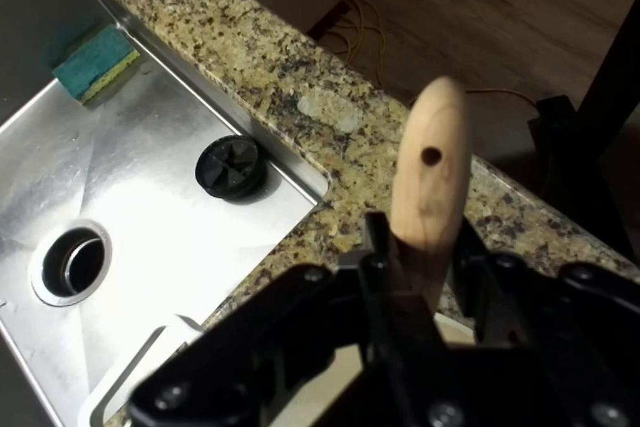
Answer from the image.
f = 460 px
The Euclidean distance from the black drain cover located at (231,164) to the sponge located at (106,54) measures 11.2in.
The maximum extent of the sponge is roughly 4.3in.
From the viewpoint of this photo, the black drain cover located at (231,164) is 21.9in away.
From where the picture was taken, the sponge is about 26.1in away.
